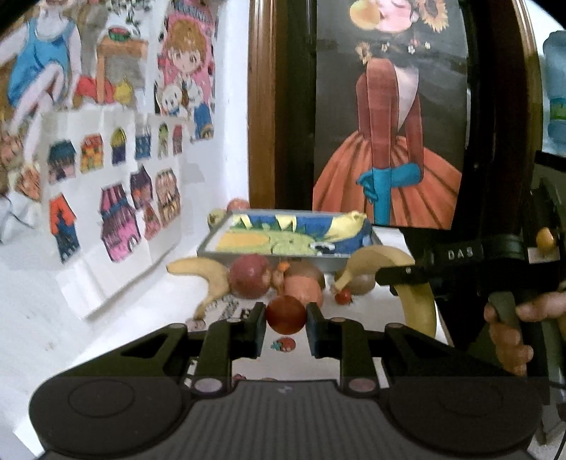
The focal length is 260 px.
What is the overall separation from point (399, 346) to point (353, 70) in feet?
3.15

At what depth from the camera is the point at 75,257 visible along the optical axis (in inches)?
10.16

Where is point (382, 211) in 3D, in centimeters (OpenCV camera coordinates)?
(37.3, -13.1, 95.6)

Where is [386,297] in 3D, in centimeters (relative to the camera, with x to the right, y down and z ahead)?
(16.8, 8.5, 40.7)

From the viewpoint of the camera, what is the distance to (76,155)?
234 millimetres

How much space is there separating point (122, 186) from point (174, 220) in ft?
0.54

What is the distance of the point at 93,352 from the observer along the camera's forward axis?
0.852ft

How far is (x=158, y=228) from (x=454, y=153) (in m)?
1.02

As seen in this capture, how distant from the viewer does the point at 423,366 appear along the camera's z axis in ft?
0.21

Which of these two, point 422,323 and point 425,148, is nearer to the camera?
point 422,323

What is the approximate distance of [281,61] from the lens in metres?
0.67

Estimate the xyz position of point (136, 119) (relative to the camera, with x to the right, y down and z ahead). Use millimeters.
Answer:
(-237, -201, 331)

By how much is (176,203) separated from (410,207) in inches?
32.86

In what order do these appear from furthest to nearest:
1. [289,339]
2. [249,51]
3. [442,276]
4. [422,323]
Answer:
[249,51] > [289,339] > [422,323] > [442,276]

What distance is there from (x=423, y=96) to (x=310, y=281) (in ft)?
2.83

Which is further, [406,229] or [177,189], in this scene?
[406,229]

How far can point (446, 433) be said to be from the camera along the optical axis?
36mm

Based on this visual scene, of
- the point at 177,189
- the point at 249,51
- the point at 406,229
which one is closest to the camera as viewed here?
the point at 177,189

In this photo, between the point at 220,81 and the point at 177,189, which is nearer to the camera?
the point at 177,189

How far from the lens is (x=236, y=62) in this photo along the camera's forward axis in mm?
610

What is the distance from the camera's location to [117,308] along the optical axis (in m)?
0.34

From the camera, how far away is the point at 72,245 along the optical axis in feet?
0.82

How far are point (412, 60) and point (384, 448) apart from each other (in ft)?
3.52
